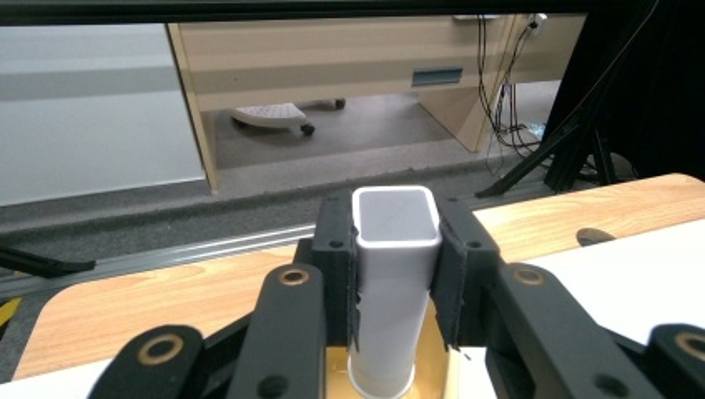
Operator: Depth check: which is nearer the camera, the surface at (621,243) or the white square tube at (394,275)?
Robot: the white square tube at (394,275)
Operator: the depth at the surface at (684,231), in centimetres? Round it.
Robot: 39 cm
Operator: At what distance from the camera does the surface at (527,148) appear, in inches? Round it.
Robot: 70 in
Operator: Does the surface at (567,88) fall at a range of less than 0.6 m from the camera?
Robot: no
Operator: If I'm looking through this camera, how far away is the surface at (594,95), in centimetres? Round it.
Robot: 123 cm
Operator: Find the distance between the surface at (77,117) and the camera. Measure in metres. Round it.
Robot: 1.08 m
